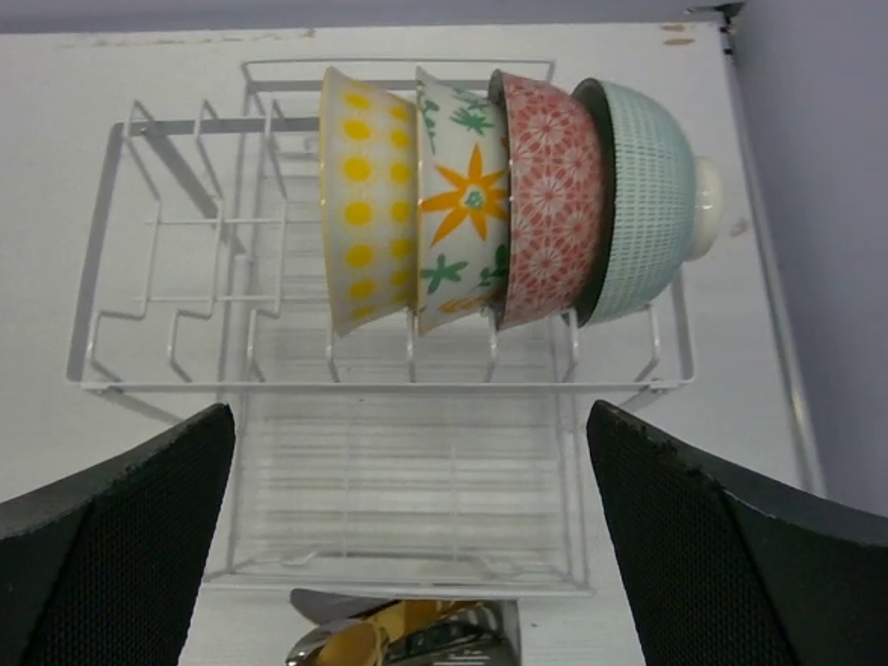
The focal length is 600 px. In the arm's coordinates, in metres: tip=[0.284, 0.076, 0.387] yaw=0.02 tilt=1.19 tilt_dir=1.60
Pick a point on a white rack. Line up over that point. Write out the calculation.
White rack: at (425, 477)
Spot straight below the gripper: (424, 489)
Offset right in the picture: about 0.001 m
Offset up in the picture: about 0.010 m
Picture right, in the arm's axes = (cos(yaw), sin(yaw)) = (cos(0.02), sin(0.02)) = (1.000, 0.020)
Picture up, in the arm's axes = (-sin(yaw), cos(yaw)) = (-0.020, 1.000)
Move = offset right * picture right + offset up * picture up = 0.001 * (1.000, 0.020) + 0.010 * (-0.020, 1.000) = (0.001, 0.010) m
Goal = tip + move = (0.284, 0.076) + (0.001, 0.010) = (0.285, 0.086) m
Distance to move = sqrt(0.001^2 + 0.010^2) = 0.010 m
Lined up before the move (within 0.02 m)? 0.010 < 0.02, so yes
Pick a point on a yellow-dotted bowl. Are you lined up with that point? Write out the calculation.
Yellow-dotted bowl: at (368, 149)
Spot straight below the gripper: (424, 489)
Offset right in the picture: about -0.017 m
Offset up in the picture: about 0.104 m
Picture right, in the arm's axes = (cos(yaw), sin(yaw)) = (cos(0.02), sin(0.02)) = (1.000, 0.020)
Picture up, in the arm's axes = (-sin(yaw), cos(yaw)) = (-0.020, 1.000)
Move = offset right * picture right + offset up * picture up = -0.017 * (1.000, 0.020) + 0.104 * (-0.020, 1.000) = (-0.019, 0.104) m
Goal = tip + move = (0.284, 0.076) + (-0.019, 0.104) = (0.265, 0.180) m
Distance to move = sqrt((-0.019)^2 + 0.104^2) = 0.106 m
Lined up (within 0.02 m)? 0.106 >= 0.02, so no
